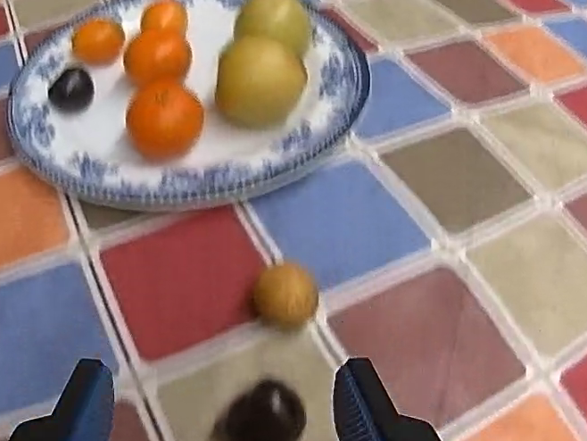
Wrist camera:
Hey, can you tell me if the orange @ (162, 114) is wider than 0.6 inches?
A. Yes
B. No
A. Yes
To move the blue-rimmed white plate @ (83, 151) onto the spot where the orange @ (162, 114) is, which way and how far in camera left/right, up/down and forward/back?
A. 1.8 inches right, 0.6 inches up, 0.9 inches back
B. 1.8 inches left, 0.6 inches up, 0.9 inches back
A. 1.8 inches right, 0.6 inches up, 0.9 inches back
